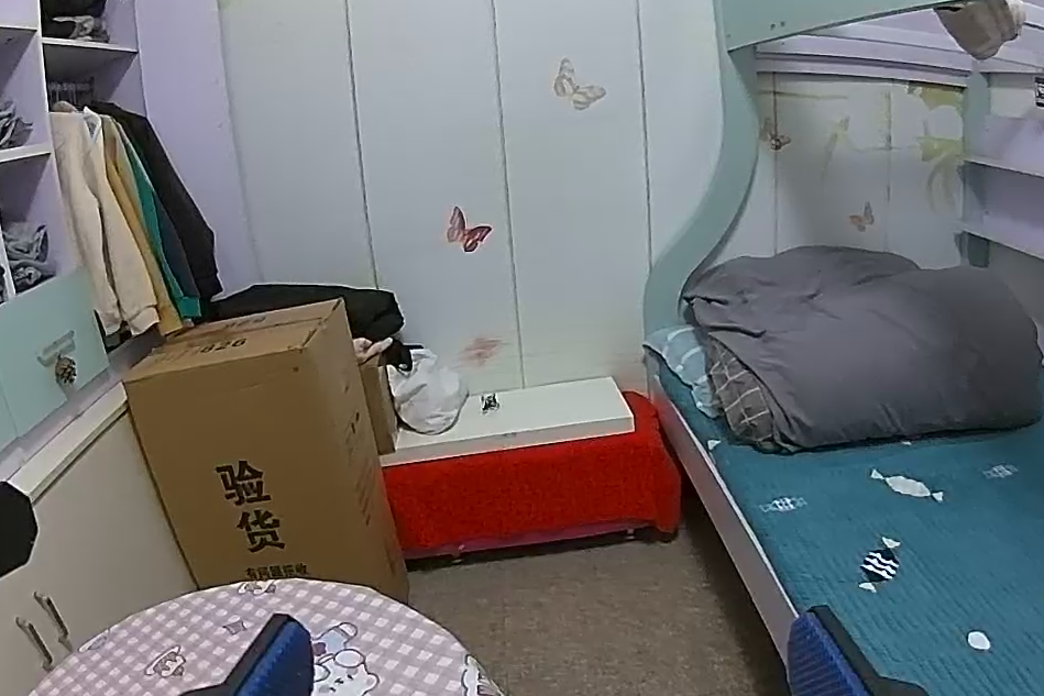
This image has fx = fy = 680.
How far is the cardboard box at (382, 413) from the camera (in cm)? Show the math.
Real span ≈ 24.0 cm
Edges: (371, 361), (391, 451)
Apparent span = √((391 - 371)² + (451 - 361)²) = 92 px
Distance = focal length · real span / apparent span = 680 · 24.0 / 92 = 177.4 cm
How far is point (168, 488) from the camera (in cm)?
129.7
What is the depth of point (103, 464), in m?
1.12
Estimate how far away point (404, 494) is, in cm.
174.0
